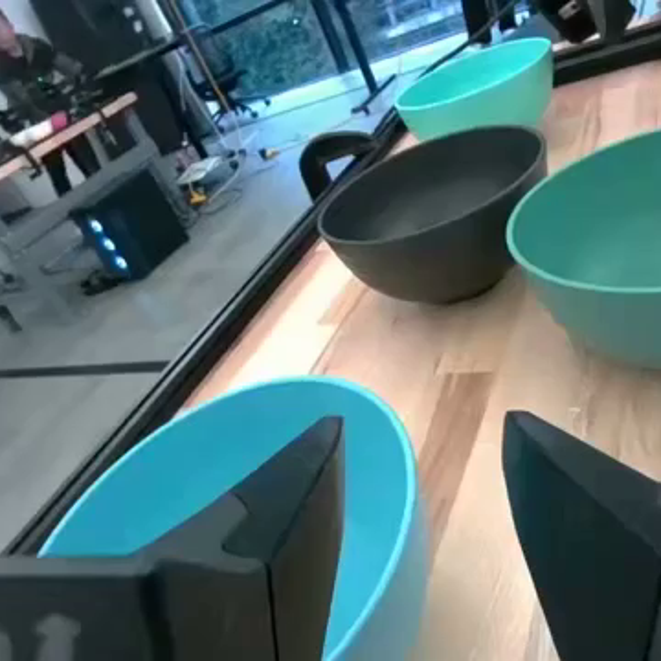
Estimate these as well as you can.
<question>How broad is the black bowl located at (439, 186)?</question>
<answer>11.2 cm</answer>
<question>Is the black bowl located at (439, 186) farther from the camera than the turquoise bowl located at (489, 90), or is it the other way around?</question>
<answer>The turquoise bowl</answer>
